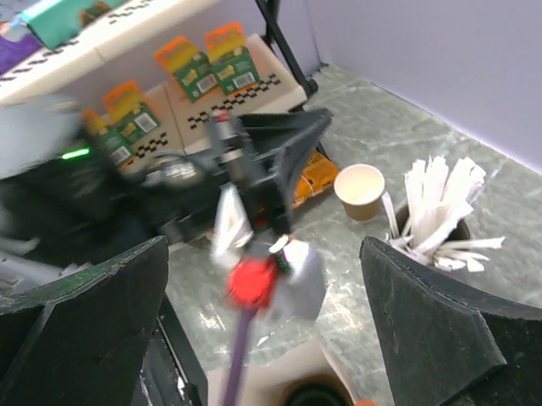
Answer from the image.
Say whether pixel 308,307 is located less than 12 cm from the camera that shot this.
no
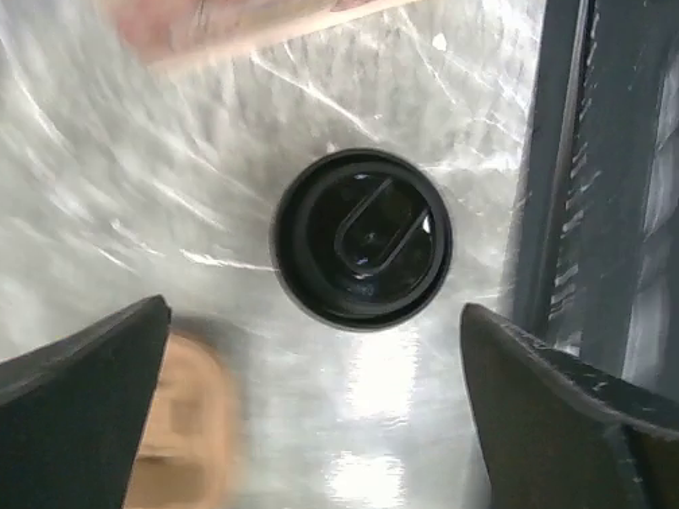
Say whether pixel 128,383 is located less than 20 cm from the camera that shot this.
yes
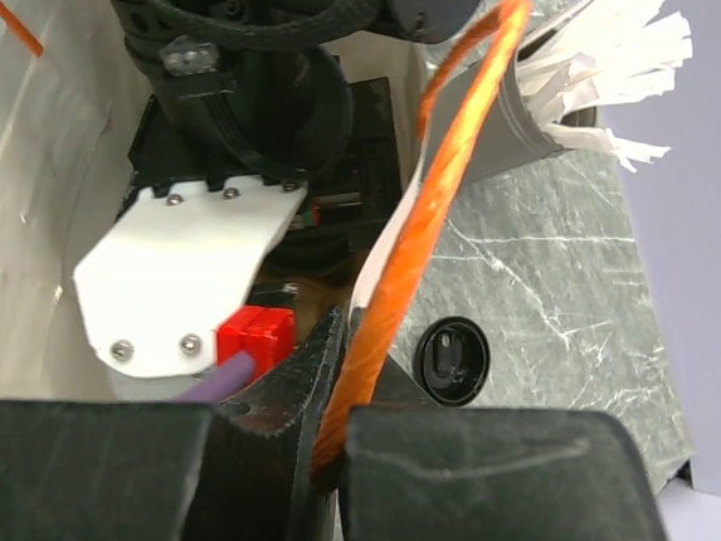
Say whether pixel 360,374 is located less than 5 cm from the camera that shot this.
no
